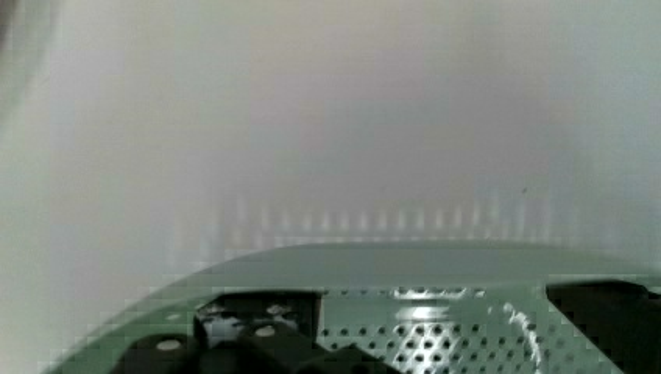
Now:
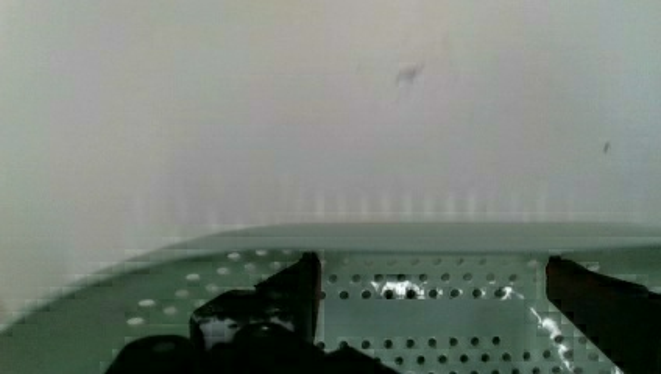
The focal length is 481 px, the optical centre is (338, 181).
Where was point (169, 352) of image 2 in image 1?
on the gripper
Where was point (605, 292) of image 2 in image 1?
on the gripper
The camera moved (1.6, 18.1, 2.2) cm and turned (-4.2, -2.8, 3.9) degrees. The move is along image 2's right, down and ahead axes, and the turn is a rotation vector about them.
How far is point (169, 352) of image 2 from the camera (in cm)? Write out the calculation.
Same point in image 1: it moves with the camera, so can't triangulate
Depth ≈ 9.5 cm
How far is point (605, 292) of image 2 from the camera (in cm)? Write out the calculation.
Same point in image 1: it moves with the camera, so can't triangulate
Depth ≈ 13.7 cm
